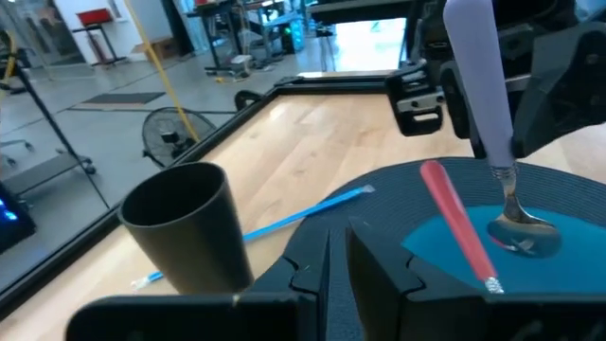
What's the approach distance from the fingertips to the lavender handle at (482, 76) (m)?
Approximately 0.046 m
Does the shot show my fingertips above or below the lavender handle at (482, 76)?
Below
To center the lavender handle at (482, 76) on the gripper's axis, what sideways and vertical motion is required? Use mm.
69 mm right and 50 mm up
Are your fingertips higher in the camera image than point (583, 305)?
Yes
